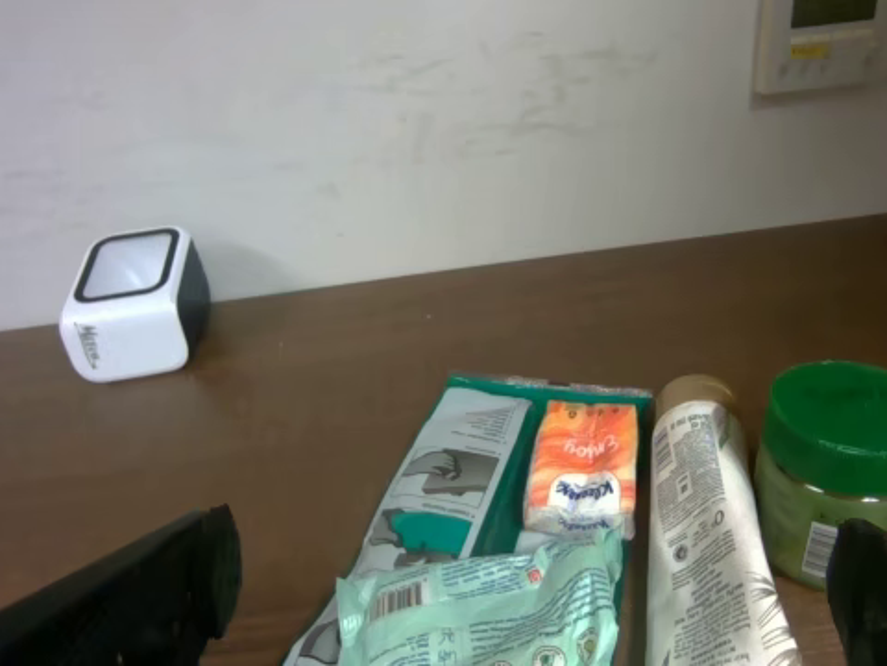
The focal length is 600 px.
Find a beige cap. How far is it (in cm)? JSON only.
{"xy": [695, 387], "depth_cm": 33.1}
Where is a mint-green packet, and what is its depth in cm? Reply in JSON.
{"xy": [514, 609], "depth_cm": 23.4}
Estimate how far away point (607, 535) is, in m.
0.264
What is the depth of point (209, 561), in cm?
9.1
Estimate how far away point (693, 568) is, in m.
0.248
